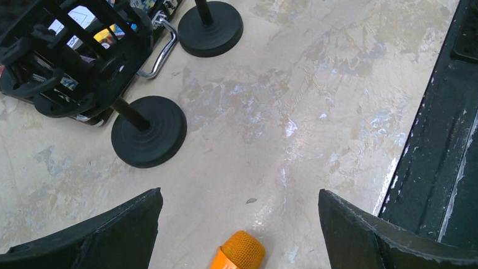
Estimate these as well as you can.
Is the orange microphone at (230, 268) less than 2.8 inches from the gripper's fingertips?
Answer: Nope.
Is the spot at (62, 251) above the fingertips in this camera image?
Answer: Nope.
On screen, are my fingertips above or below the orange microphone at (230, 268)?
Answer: Above.
